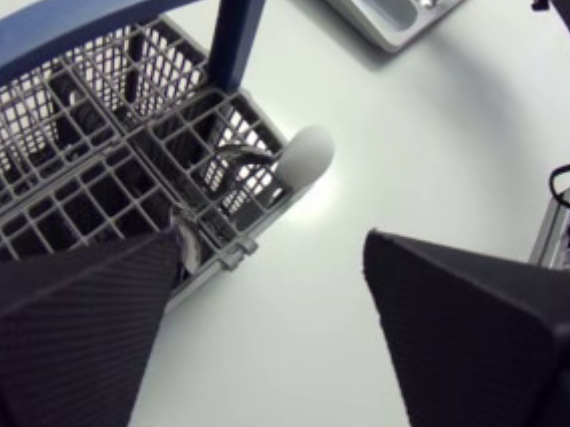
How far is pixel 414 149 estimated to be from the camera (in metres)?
0.420

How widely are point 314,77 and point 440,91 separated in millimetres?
154

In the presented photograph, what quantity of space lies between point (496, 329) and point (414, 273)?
0.090 ft

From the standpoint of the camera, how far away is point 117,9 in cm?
11.2

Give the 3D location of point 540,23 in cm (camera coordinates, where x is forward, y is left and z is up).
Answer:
(62.7, -43.6, 29.8)

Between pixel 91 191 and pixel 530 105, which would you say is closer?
pixel 91 191

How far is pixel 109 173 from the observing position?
19.3 centimetres

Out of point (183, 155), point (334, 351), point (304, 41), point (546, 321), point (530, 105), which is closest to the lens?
point (546, 321)

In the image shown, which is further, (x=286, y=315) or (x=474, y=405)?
(x=286, y=315)

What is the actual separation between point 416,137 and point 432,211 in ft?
0.255

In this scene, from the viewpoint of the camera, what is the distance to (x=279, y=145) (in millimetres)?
234

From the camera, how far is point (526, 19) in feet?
2.002

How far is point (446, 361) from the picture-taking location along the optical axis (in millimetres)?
70

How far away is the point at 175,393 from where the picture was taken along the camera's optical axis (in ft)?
0.920

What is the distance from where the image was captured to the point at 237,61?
20.4cm

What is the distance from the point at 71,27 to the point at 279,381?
268mm

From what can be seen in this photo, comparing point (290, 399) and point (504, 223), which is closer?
point (290, 399)

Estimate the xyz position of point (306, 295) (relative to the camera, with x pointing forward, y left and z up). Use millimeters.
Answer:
(335, -16, -62)

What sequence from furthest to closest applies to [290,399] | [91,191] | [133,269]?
[290,399], [91,191], [133,269]

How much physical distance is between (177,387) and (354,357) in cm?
13.0

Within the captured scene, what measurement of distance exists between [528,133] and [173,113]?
0.453 m

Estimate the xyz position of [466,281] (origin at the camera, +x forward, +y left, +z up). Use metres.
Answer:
(0.064, -0.027, -0.011)

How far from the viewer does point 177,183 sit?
214mm
